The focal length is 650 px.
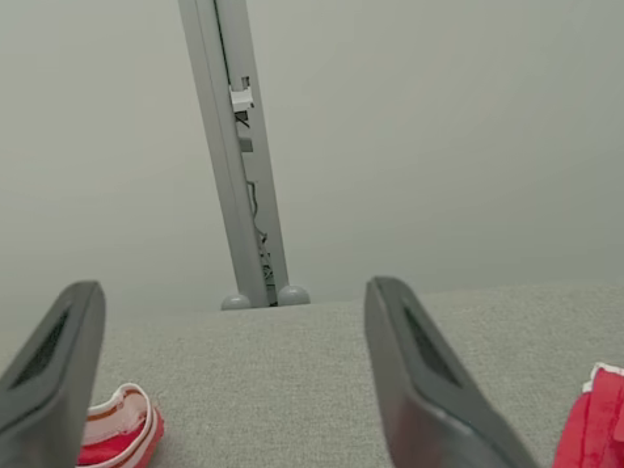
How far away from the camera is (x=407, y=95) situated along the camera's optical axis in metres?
0.71

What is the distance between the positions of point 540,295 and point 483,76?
30.6 cm

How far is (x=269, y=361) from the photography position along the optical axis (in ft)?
1.36

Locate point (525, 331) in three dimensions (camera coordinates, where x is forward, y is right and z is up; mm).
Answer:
(423, 129, -59)

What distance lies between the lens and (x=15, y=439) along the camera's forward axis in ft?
0.24

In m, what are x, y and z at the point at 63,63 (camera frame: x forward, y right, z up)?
(0.684, -0.277, 0.191)

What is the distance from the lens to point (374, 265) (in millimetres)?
790

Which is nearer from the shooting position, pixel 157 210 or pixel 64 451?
pixel 64 451

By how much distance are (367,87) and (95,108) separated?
1.004ft

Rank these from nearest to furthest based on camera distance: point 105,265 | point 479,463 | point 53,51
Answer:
point 479,463, point 53,51, point 105,265

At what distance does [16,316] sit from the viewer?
807 millimetres

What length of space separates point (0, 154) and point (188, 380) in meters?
0.47

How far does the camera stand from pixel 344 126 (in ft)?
2.37

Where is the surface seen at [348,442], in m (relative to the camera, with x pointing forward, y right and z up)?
(0.335, 0.017, -0.103)

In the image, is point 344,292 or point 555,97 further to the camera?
point 344,292

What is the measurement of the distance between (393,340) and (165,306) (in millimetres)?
739

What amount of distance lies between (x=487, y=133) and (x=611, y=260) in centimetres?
20.8

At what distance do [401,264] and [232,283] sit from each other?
203 millimetres

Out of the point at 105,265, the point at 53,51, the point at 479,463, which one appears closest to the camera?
the point at 479,463

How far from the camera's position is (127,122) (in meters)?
0.71

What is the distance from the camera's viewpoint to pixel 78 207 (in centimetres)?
75.1

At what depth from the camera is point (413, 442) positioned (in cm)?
8.6

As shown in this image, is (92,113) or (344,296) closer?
(92,113)
